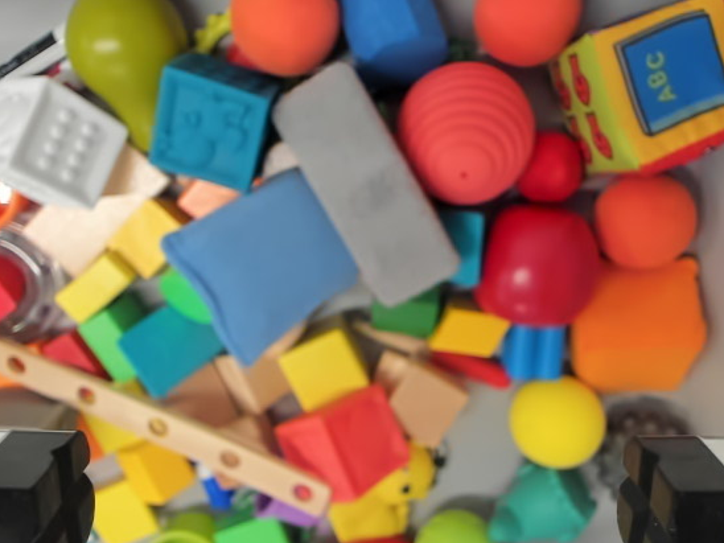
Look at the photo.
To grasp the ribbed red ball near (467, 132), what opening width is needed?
~6.8 cm
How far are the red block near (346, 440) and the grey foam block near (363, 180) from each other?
~14.9 cm
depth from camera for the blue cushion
~37.3 cm
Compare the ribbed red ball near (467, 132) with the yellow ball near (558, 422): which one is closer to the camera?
The ribbed red ball
